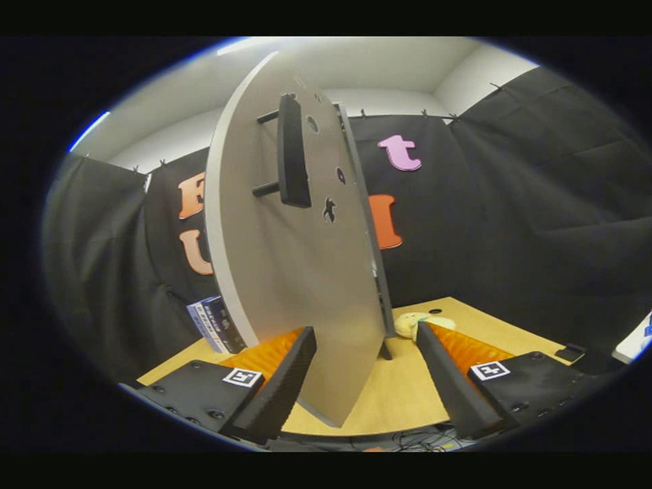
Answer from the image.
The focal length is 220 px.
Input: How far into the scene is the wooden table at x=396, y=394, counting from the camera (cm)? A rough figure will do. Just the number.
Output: 36
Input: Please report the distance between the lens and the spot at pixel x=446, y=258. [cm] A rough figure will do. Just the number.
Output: 100
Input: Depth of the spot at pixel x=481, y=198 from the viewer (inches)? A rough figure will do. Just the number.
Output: 38
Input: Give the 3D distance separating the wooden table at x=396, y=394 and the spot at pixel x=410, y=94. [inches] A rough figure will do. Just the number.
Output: 103
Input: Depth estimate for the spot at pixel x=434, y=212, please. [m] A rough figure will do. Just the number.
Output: 1.01
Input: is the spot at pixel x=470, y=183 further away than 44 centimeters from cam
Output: yes
